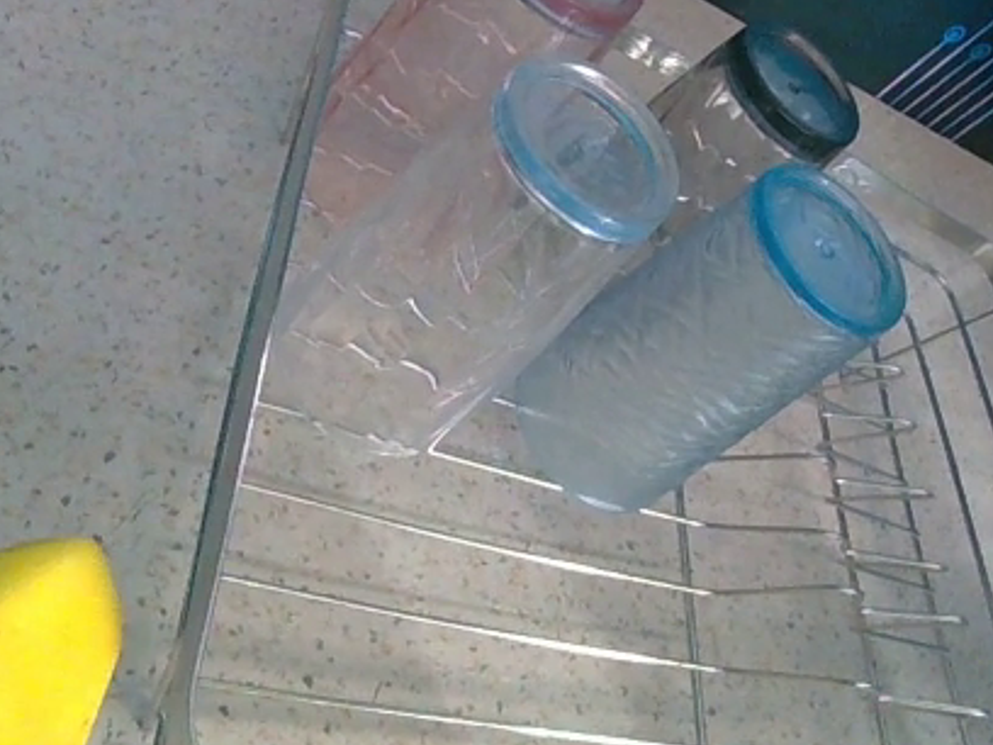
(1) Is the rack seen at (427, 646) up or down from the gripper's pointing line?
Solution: Down.
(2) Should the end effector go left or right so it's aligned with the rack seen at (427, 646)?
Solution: Left.
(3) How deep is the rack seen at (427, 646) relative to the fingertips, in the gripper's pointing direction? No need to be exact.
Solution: 0.17 meters.
